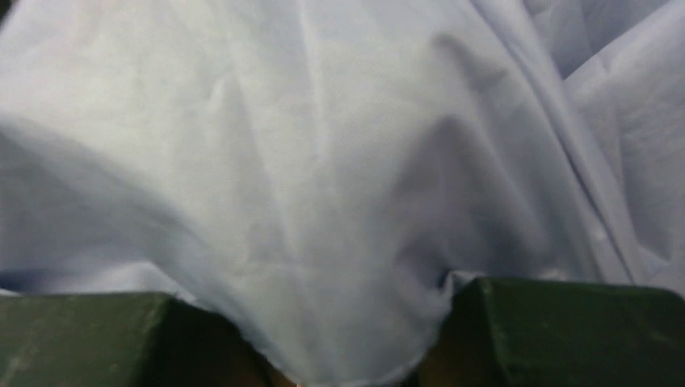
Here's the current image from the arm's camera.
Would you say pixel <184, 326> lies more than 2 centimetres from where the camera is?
Yes
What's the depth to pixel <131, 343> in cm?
3.1
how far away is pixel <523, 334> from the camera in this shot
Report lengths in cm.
3.1
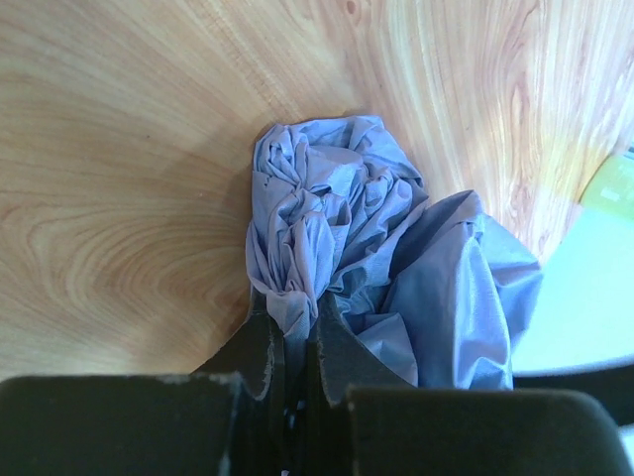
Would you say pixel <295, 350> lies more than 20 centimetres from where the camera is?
No
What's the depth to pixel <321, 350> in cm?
8.8
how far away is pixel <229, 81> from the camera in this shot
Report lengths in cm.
11.2
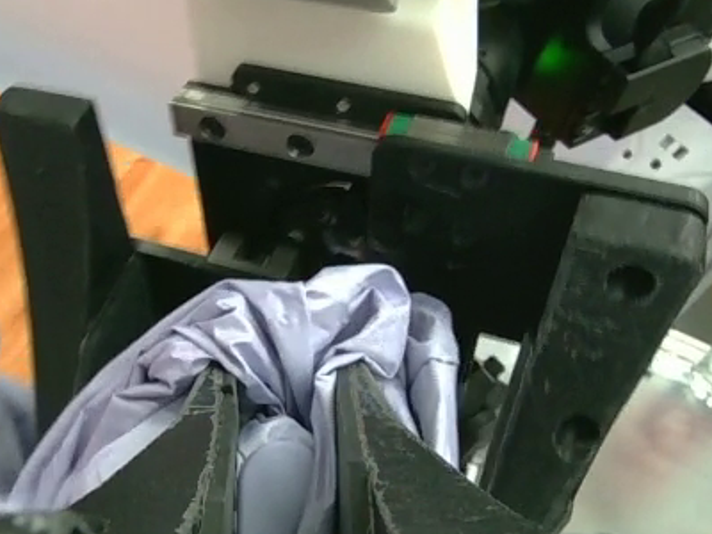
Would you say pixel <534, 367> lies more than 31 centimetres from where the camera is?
No
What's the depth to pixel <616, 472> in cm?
69.6
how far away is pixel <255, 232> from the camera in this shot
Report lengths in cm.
19.2
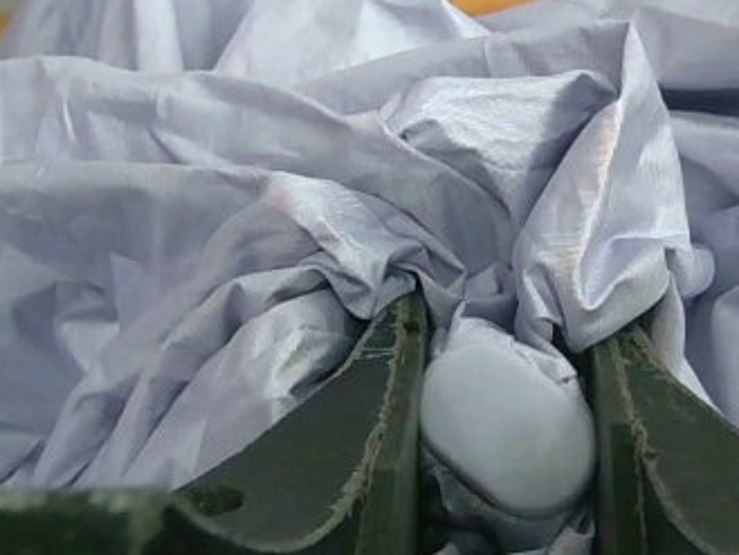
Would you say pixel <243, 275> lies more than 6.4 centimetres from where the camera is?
Yes
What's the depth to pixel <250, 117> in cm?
16.1
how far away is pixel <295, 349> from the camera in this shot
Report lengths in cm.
12.6
